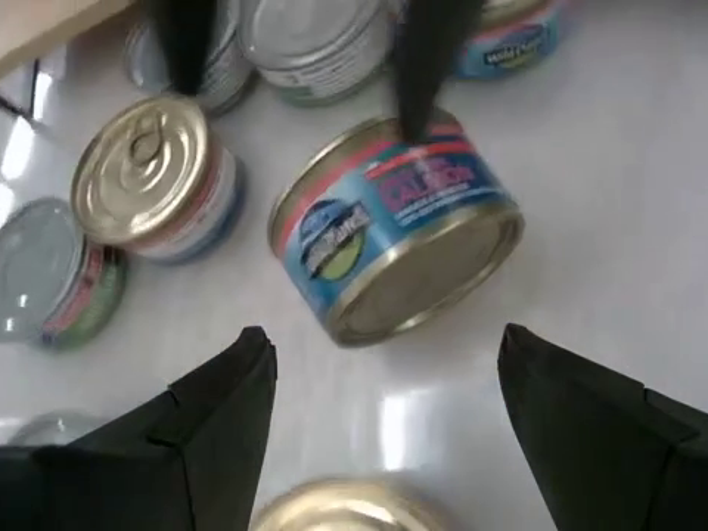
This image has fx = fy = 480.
[request] From where the camera is, is the tipped salmon tin near (394, 229) the more distant one compared to point (311, 143)?
[reply] no
[request] Tell me which of point (242, 132) and point (52, 111) is more distant from the lens.
[reply] point (52, 111)
[request] How far does point (574, 294) lie from the point of view of this shot? Roughly is fine.
[reply] 200 mm
[request] What's the depth to point (55, 161)? Roughly is fine.
[reply] 349 mm
